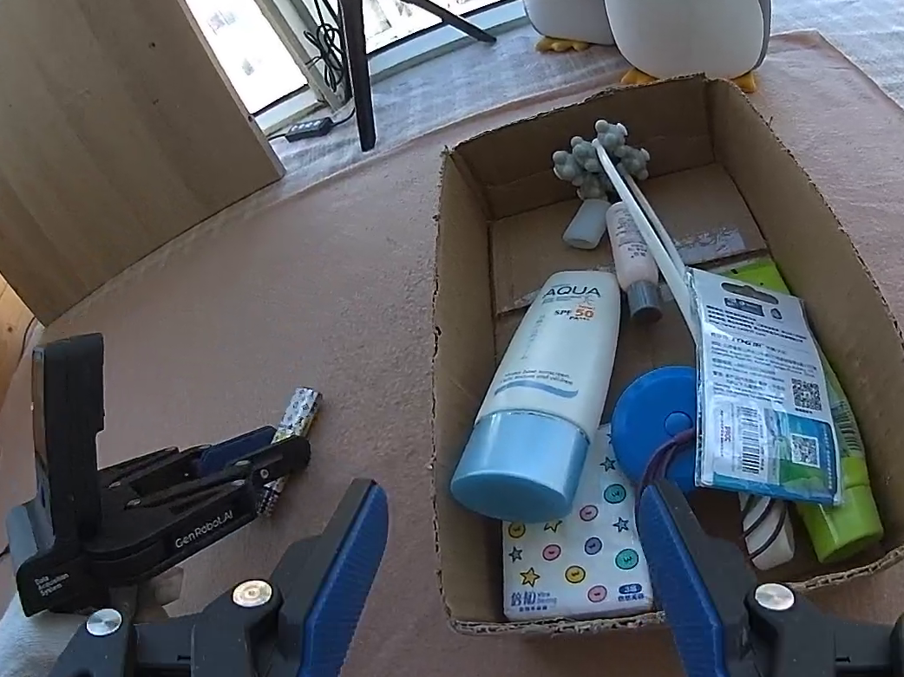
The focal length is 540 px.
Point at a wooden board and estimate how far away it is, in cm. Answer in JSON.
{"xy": [86, 127], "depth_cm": 42.6}
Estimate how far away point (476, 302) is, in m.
0.28
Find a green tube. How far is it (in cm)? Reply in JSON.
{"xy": [848, 527], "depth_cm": 15.2}
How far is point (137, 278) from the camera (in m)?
0.54
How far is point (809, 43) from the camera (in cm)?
35.0
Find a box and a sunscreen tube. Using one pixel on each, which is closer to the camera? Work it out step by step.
Box: at (506, 213), depth ≈ 33.3 cm
Sunscreen tube: at (520, 464), depth ≈ 17.0 cm
Depths: 17.0 < 33.3
Answer: sunscreen tube
